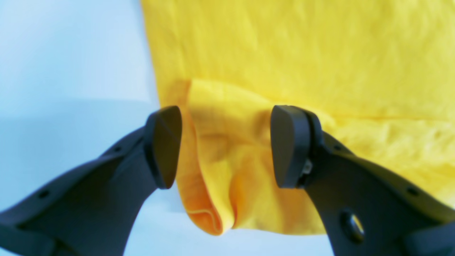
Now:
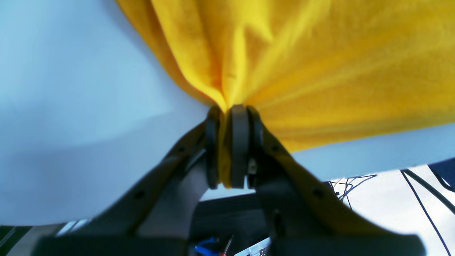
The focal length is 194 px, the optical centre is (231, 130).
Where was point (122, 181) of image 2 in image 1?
out of view
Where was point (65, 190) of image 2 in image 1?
out of view
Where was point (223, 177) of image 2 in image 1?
moved
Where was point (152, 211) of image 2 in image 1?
on the gripper
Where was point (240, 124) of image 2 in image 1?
moved
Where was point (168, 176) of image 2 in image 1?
on the gripper
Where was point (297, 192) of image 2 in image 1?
on the gripper
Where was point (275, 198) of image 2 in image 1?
on the gripper
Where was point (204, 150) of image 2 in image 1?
on the gripper
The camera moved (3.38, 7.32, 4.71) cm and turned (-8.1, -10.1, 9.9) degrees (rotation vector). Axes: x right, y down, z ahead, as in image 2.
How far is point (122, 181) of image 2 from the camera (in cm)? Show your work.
In image 1: out of view, so can't triangulate
Depth ≈ 15.2 cm
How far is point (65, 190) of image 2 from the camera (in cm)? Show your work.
In image 1: out of view, so can't triangulate
Depth ≈ 16.4 cm
